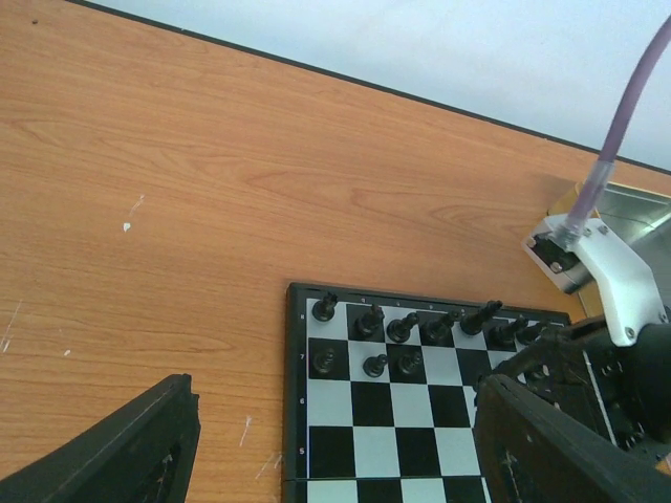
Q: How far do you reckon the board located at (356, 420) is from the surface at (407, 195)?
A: 9.9 inches
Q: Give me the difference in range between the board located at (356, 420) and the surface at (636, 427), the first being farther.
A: 3.9 inches
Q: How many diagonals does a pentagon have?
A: A pentagon has five diagonals.
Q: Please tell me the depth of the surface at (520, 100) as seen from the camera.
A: 23.5 inches
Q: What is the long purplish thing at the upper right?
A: It looks like a flexible tube or cable.
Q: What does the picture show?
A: A chessboard with dark pieces sits on a wood-grain surface, with black gripper fingers at the bottom and a robot arm or similar device at the right.
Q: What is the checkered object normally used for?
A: Playing chess
